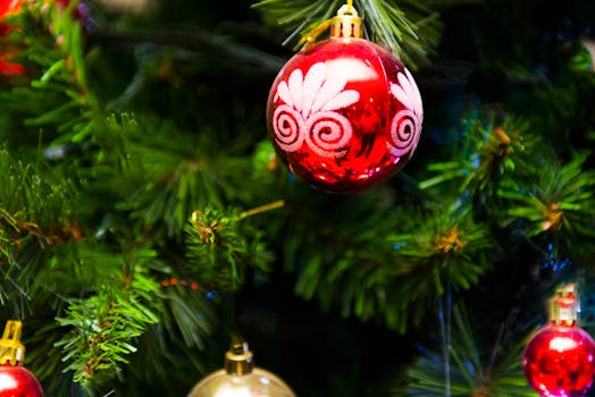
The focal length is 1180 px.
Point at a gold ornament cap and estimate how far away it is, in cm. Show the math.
Location: (564, 306)
Edges: (561, 324), (568, 284)
Size in pixels = √((568 − 561)² + (324 − 284)²) = 41 px
True size ≈ 1.8 cm
Depth = focal length × true size ÷ size in pixels = 1180 × 1.8 ÷ 41 = 51.8 cm
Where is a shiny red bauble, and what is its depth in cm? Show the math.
Location: (344, 115)
Edges: (267, 126), (420, 103)
Size in pixels = √((420 − 267)² + (126 − 103)²) = 155 px
True size ≈ 5.8 cm
Depth = focal length × true size ÷ size in pixels = 1180 × 5.8 ÷ 155 = 44.2 cm
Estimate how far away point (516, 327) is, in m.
0.557
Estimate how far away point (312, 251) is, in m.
0.564
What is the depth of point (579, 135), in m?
0.553
